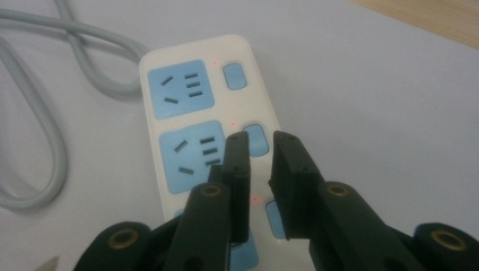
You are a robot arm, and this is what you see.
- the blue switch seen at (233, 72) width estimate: 1.1 cm.
